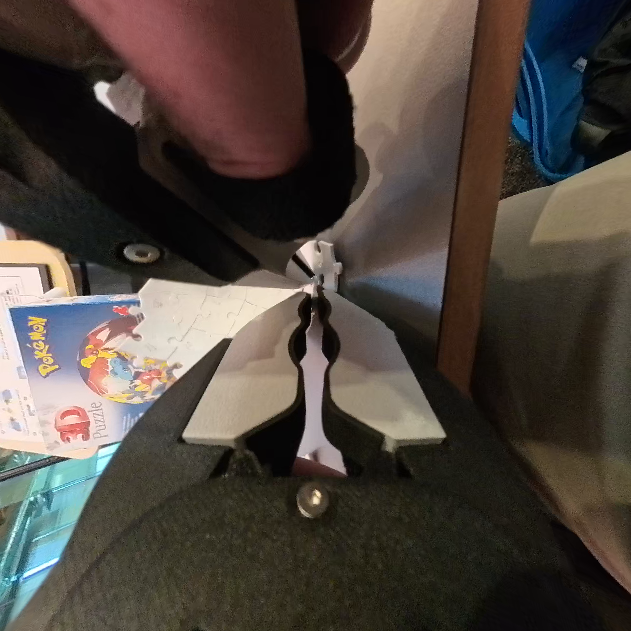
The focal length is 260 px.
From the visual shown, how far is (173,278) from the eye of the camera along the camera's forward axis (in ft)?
0.22

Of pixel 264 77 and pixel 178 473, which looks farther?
pixel 178 473

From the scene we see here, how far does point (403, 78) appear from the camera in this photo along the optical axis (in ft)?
0.30

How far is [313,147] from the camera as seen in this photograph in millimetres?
50

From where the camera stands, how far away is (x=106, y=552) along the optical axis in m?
0.04

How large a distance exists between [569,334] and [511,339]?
2.4 cm

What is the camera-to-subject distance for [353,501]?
48 mm

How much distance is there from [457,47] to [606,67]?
18.02 inches

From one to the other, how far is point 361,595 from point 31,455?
19.136 ft

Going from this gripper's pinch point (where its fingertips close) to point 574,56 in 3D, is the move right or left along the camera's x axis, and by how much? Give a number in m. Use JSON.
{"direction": "right", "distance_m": 0.495}

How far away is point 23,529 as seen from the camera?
3618 mm

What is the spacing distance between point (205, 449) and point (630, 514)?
154 mm

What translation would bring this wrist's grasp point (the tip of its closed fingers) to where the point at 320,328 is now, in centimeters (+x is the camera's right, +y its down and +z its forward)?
(0.3, 1.8, 0.8)

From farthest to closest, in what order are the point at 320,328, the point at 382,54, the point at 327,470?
the point at 320,328 → the point at 327,470 → the point at 382,54

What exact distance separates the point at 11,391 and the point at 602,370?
670mm

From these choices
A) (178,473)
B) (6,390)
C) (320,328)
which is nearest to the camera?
(178,473)

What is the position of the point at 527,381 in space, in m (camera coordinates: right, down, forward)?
(0.102, 0.032, 0.128)

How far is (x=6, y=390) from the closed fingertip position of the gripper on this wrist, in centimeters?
57.0

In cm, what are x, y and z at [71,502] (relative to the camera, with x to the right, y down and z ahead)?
(-358.6, 275.9, 389.5)

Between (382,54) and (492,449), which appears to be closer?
(492,449)

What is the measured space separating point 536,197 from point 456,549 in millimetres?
182

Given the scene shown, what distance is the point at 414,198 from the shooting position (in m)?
0.10

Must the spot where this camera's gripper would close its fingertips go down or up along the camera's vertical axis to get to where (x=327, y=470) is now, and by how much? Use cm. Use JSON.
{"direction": "down", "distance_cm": 8.4}

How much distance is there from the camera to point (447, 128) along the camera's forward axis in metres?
0.08

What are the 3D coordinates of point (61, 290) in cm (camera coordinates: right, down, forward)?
(-34.3, -3.3, 35.7)

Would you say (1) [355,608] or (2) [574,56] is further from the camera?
(2) [574,56]

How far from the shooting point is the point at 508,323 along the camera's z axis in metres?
0.14
